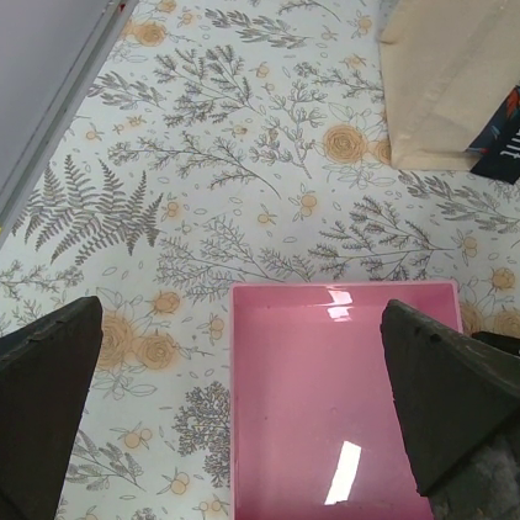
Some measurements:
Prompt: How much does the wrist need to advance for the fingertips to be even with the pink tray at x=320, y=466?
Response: 2.2 centimeters

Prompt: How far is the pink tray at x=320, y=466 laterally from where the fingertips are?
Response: Right 5.7 centimeters

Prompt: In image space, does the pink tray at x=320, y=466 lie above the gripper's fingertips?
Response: No

